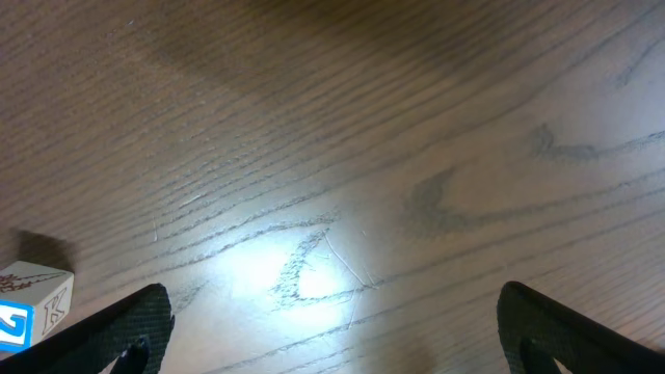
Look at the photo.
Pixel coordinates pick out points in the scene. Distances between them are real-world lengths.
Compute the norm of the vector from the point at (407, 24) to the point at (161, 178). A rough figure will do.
approx. 15 centimeters
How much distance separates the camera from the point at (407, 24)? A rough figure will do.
approx. 16 centimeters
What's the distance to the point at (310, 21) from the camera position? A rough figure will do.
approx. 16 centimeters
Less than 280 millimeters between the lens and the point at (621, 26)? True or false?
true
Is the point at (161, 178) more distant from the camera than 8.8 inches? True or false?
false
